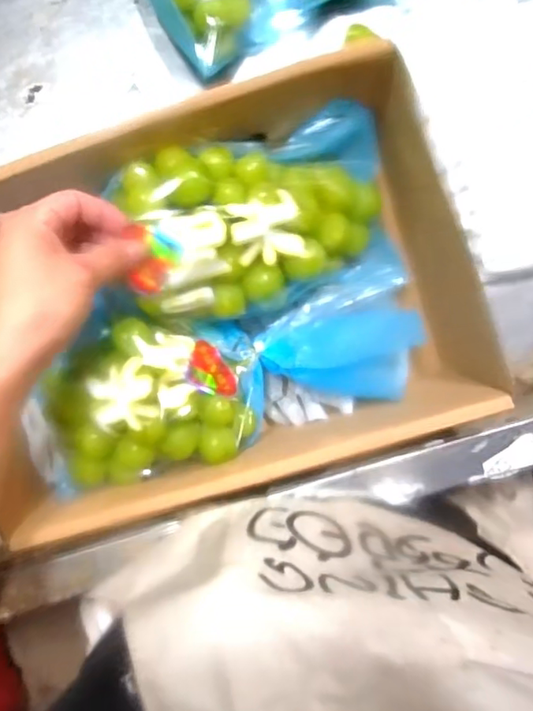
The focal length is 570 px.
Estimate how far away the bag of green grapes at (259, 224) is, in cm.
39.4
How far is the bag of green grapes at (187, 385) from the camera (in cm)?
39.7
